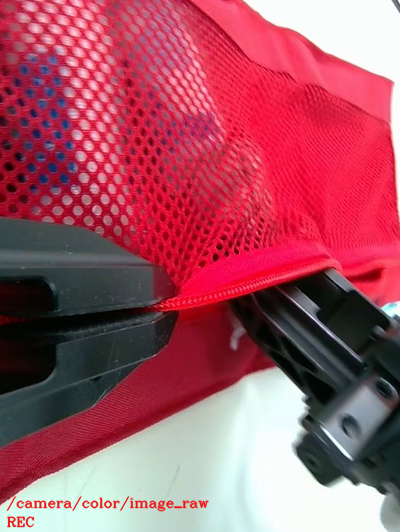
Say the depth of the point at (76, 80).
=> about 10.4 centimeters
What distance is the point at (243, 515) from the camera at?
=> about 15.1 centimeters
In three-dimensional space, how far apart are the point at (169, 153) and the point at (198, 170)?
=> about 1.2 centimeters
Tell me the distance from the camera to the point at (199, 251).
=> about 11.7 centimeters
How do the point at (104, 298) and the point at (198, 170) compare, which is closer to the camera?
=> the point at (104, 298)
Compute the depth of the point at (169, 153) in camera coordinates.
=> about 11.8 centimeters
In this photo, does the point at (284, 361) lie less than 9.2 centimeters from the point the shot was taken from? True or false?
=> false
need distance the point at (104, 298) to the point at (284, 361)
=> about 9.0 centimeters
